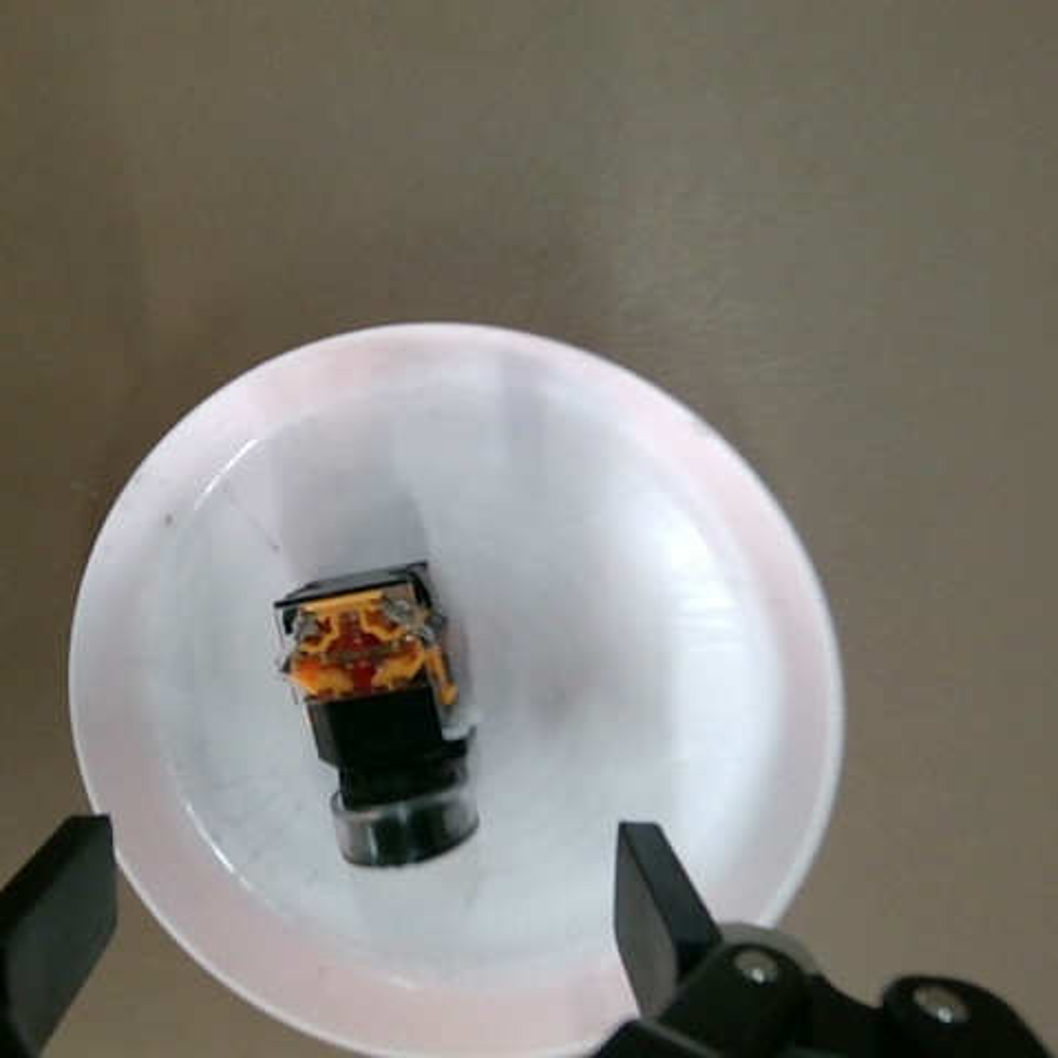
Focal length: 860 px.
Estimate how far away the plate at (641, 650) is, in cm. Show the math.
Physical span ≈ 18.7 cm
Opposite edges: (143, 900), (755, 476)
Span in pixels = √((755 - 143)² + (900 - 476)²) = 745 px
Depth = focal length × physical span / span in pixels = 860 × 18.7 / 745 = 21.6 cm
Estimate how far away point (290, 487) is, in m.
0.215
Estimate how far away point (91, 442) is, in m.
0.226
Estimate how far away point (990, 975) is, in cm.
21.7
